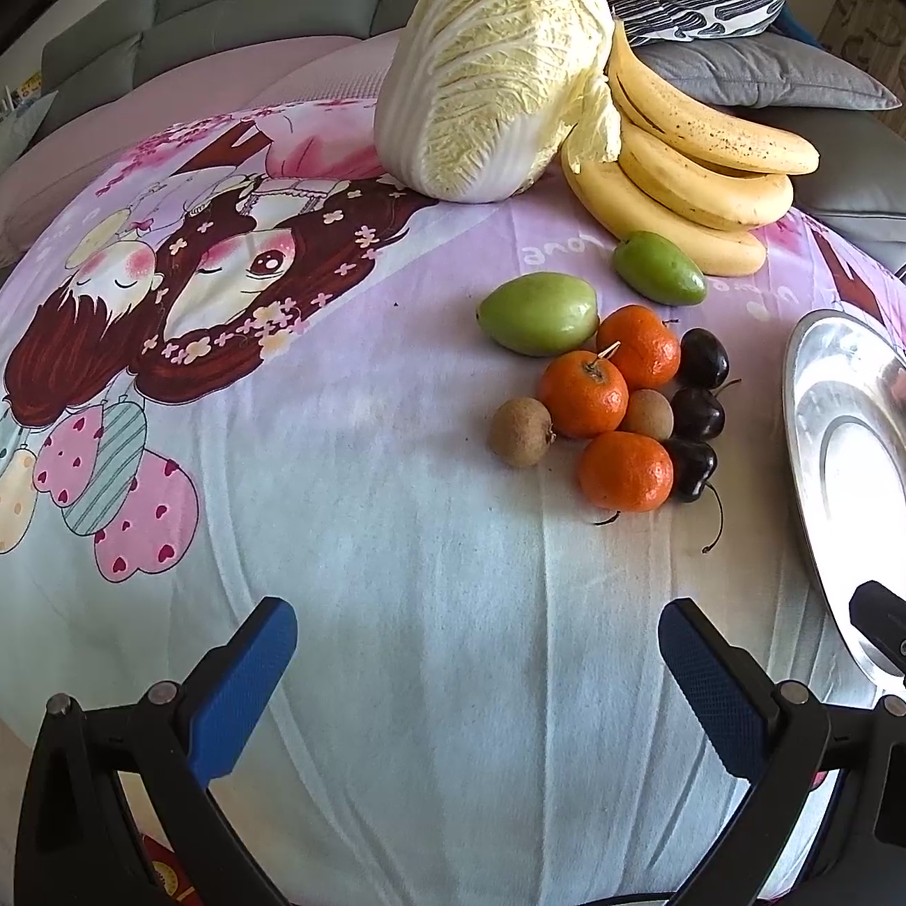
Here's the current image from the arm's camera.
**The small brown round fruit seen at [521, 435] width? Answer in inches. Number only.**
1.0

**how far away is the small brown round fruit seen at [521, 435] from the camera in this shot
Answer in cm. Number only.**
15.8

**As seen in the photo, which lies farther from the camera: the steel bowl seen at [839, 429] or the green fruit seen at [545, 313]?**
steel bowl

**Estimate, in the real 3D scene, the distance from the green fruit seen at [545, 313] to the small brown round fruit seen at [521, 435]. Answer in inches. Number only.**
2.2

